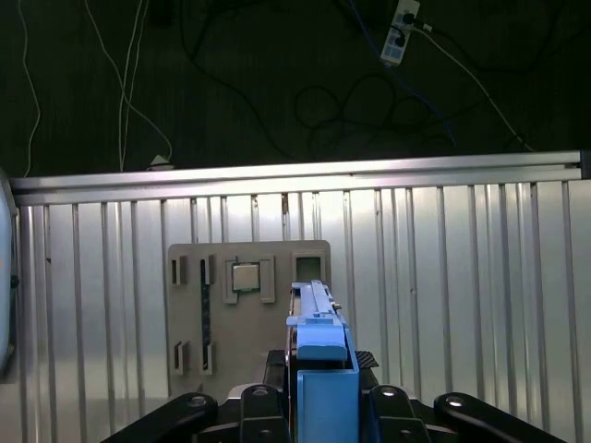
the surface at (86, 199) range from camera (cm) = 48.1
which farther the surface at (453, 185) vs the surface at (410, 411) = surface at (453, 185)
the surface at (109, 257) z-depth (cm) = 48.3
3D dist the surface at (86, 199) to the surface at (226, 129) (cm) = 89.5
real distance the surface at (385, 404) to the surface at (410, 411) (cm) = 0.7
